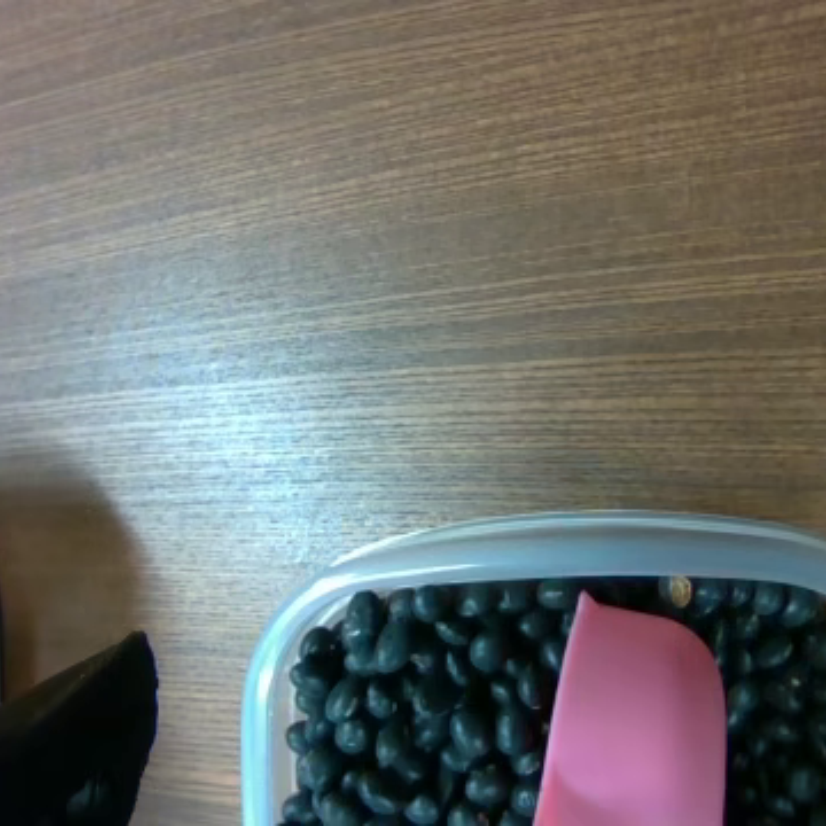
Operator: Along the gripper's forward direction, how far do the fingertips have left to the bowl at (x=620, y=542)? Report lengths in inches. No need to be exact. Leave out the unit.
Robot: 2
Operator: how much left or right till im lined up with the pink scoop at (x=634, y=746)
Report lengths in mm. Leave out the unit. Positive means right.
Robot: 22
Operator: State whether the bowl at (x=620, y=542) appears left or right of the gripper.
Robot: right
